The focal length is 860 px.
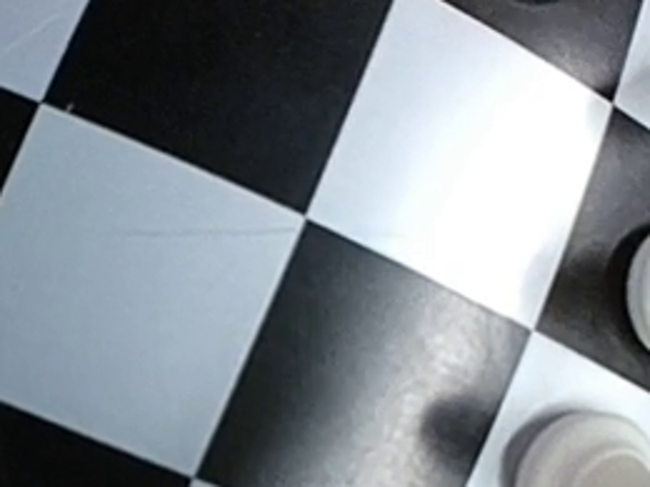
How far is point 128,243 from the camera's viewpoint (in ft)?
0.297

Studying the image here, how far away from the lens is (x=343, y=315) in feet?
0.318

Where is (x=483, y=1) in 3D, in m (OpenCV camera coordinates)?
(0.020, -0.030, 0.103)

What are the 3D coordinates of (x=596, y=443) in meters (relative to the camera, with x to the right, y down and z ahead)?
(0.033, 0.022, 0.097)

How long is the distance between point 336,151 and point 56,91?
0.104 ft

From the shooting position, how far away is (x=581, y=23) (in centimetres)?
10.7

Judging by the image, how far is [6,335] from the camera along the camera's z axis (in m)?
0.087

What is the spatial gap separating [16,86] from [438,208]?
49 millimetres

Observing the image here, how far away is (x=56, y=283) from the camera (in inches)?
3.47

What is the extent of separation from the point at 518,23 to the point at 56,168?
5.9 cm

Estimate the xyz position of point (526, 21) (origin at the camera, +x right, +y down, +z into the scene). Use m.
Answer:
(0.026, -0.028, 0.105)

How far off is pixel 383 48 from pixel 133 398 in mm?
49

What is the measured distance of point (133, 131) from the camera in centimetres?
9.1

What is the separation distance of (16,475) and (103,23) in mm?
51

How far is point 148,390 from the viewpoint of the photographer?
0.090 metres

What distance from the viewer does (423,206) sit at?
100mm

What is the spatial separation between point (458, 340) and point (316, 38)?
0.038 m

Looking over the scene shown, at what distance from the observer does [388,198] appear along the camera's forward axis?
0.099 m
